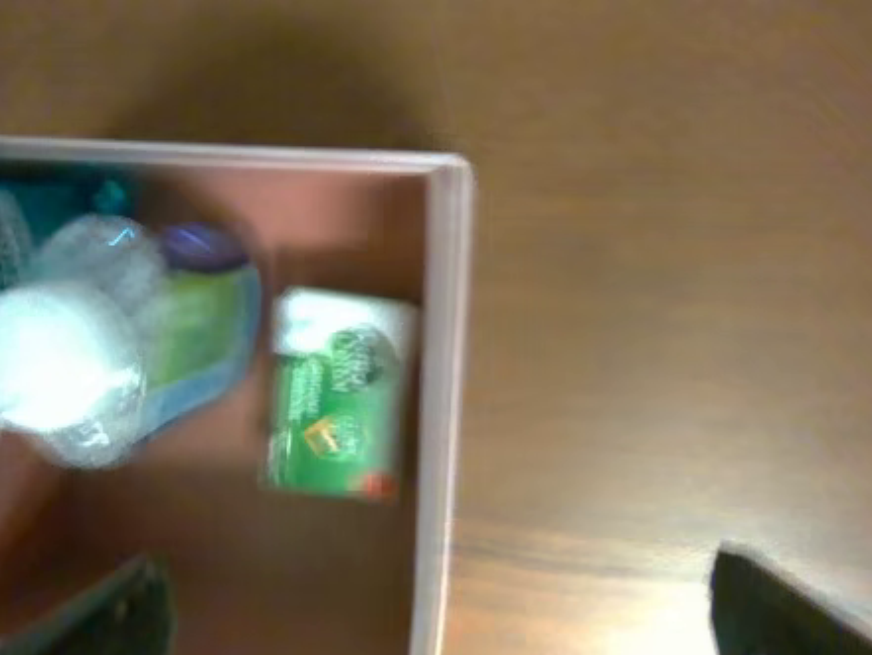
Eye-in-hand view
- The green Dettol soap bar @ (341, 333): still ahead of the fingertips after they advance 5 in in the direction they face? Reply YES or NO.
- YES.
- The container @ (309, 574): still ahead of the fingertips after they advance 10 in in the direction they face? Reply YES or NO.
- NO.
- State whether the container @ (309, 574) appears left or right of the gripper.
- Left, as far as I can tell.
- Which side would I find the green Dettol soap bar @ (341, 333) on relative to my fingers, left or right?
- Easy: left.
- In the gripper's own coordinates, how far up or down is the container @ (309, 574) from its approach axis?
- The up/down offset of the container @ (309, 574) from the tool axis, in the gripper's frame, is 6.1 in down.
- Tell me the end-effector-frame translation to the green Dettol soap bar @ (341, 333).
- Move 1.4 in left, 1.2 in down and 6.8 in forward.
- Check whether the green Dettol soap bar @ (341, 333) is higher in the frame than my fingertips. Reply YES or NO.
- YES.
